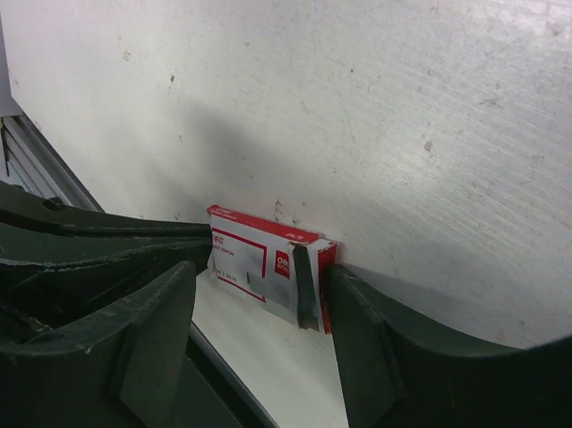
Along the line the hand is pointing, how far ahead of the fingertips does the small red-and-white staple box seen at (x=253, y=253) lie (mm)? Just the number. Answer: 16
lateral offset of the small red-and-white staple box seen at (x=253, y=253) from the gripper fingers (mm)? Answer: 4 to the left
